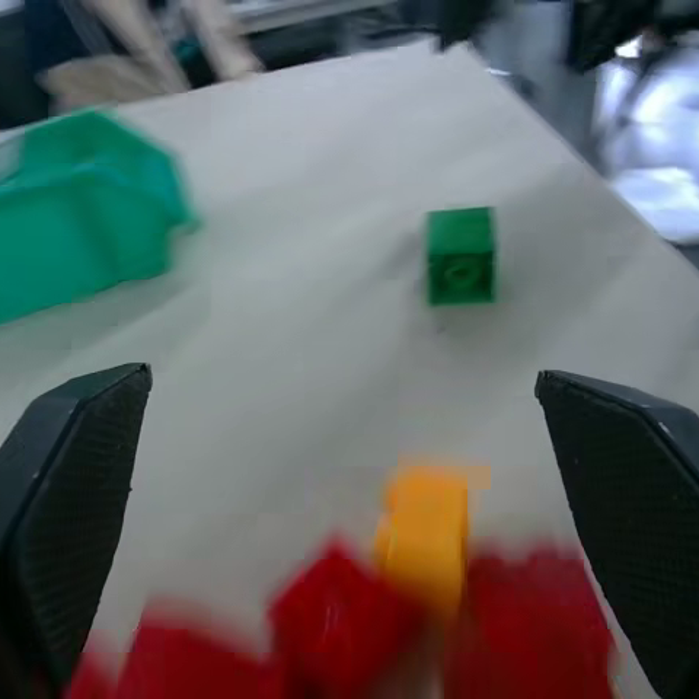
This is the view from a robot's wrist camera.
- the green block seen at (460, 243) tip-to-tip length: 0.05 m.
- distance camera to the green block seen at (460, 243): 0.27 m.
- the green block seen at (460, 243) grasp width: 0.03 m.
